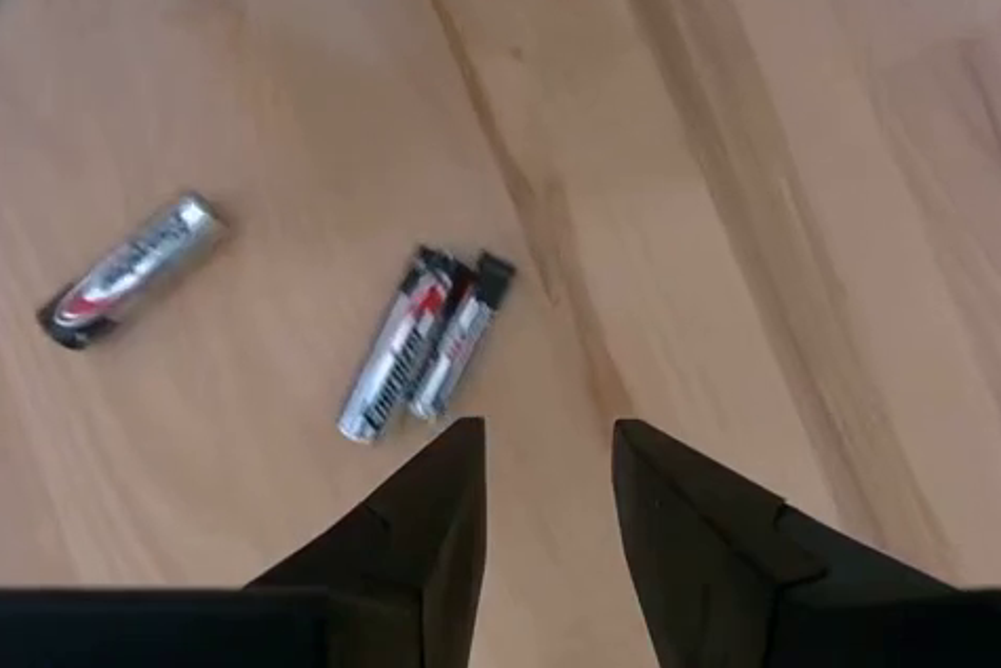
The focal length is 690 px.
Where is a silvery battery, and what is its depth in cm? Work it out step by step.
Position in the image: (483, 293)
Opposite edges: (420, 415), (499, 260)
Apparent size = sqrt((499 - 420)**2 + (415 - 260)**2) = 174 px
Actual size ~ 4.3 cm
Distance from the camera = focal length * actual size / apparent size = 690 * 4.3 / 174 = 17.1 cm
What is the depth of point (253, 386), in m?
0.176
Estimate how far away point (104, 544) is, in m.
0.176
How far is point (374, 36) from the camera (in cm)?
17.8
